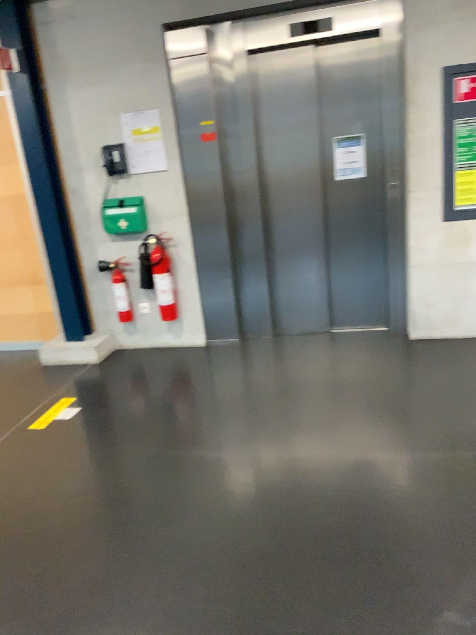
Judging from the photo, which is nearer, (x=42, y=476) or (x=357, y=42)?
(x=42, y=476)

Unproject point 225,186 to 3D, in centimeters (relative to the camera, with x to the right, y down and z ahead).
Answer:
(-8, -91, 385)

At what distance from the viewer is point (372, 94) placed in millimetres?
3678

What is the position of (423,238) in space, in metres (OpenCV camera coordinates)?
(1.30, -0.50, 3.67)

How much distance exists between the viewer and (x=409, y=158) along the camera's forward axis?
356 cm

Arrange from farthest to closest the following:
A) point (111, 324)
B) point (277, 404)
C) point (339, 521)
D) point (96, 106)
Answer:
point (111, 324), point (96, 106), point (277, 404), point (339, 521)

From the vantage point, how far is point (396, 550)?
6.22ft

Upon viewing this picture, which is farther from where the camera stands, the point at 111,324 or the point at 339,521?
the point at 111,324

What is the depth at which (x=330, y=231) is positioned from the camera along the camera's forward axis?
402 centimetres

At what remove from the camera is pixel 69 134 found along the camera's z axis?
397 cm

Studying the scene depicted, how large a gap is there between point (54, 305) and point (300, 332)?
6.54ft

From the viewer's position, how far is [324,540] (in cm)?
199

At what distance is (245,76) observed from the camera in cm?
373

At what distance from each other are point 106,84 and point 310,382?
2.53m

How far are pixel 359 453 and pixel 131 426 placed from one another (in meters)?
1.29

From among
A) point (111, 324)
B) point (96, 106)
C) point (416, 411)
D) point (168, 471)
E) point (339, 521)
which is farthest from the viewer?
point (111, 324)

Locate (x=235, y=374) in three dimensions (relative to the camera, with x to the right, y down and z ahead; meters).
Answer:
(-0.01, 0.43, 3.57)

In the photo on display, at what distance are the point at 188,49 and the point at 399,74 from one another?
143cm

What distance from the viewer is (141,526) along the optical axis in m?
2.17

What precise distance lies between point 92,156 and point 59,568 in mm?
2931

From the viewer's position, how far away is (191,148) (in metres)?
3.80

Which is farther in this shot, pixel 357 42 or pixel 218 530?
pixel 357 42

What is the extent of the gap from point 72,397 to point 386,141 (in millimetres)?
2789
